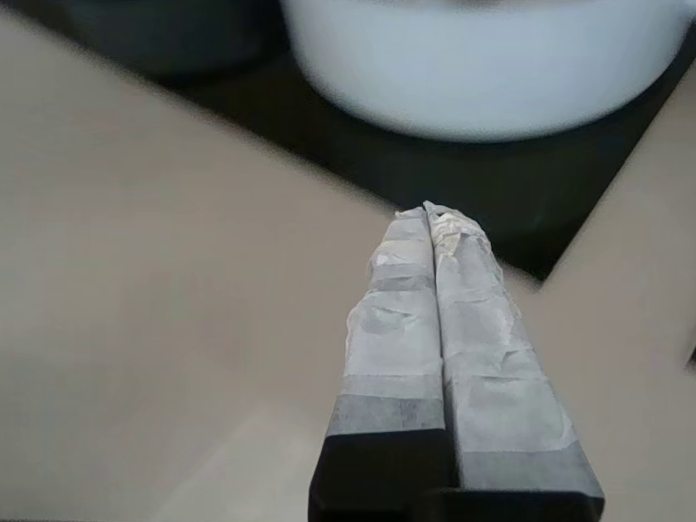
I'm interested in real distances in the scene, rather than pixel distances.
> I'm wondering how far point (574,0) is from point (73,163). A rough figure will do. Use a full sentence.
Measured point to point, point (73,163) and point (574,0) are 372 mm apart.
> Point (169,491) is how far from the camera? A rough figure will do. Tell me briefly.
Point (169,491) is at a depth of 266 mm.
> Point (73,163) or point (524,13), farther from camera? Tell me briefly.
For point (73,163) versus point (524,13), the deeper object is point (73,163).
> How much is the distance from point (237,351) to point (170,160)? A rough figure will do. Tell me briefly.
Point (237,351) and point (170,160) are 176 mm apart.
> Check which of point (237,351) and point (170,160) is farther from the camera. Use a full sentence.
Given point (237,351) and point (170,160), the farther one from the lens is point (170,160).
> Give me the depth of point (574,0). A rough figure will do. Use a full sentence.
In this image, the depth of point (574,0) is roughly 273 mm.
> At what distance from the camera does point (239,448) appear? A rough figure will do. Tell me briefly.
From the lens, point (239,448) is about 273 mm away.
